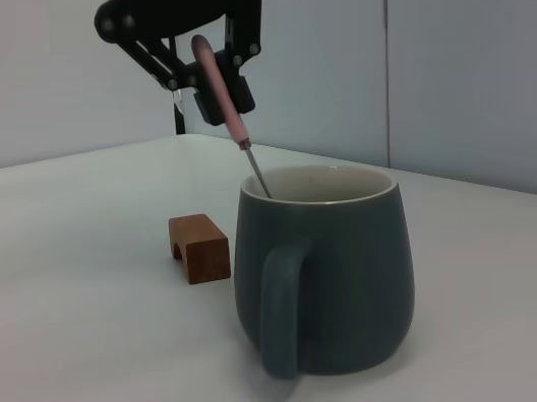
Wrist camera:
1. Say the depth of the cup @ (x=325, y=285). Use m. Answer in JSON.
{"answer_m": 0.275}
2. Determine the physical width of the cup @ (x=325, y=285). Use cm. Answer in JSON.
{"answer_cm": 8.7}
